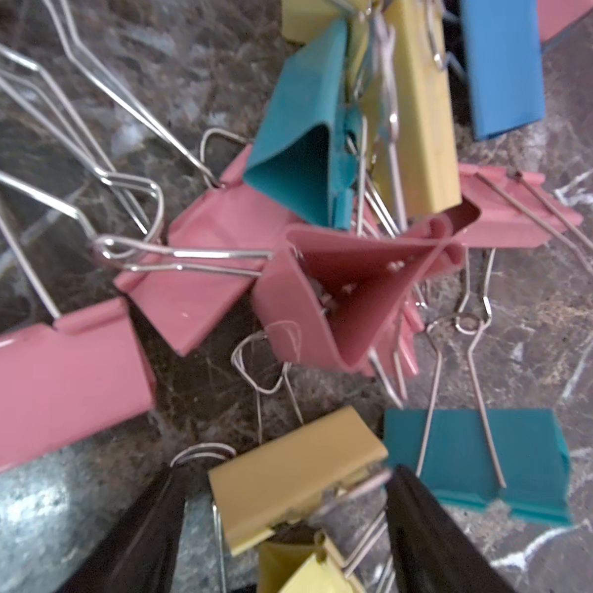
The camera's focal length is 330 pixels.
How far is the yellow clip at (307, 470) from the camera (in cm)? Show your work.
True span ~ 4.7 cm
Endpoints: (220, 514), (375, 436)
Apparent span = sqrt((375 - 220)**2 + (514 - 436)**2) = 174 px
Depth = focal length * true span / apparent span = 330 * 4.7 / 174 = 8.9 cm
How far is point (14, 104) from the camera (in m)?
0.077
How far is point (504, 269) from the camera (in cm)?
14.1
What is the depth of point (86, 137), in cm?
8.3
